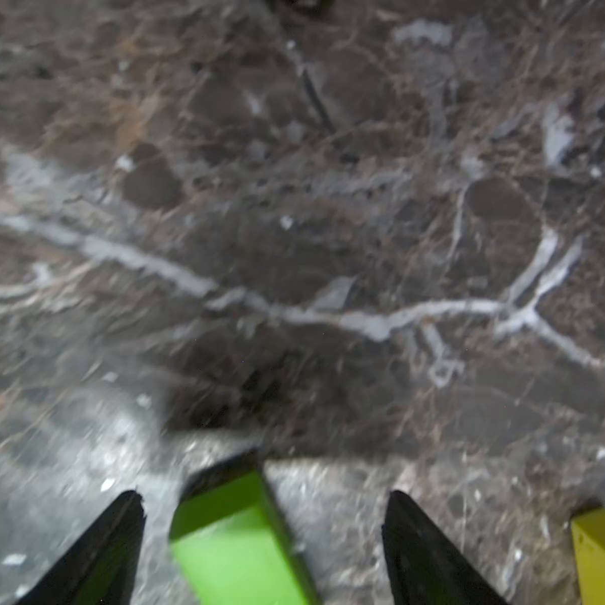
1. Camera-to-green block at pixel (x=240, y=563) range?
0.099 metres
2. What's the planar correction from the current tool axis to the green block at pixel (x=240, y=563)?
left by 0.006 metres, down by 0.019 metres
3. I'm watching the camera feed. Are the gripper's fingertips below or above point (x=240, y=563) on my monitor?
above
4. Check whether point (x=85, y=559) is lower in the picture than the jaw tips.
yes
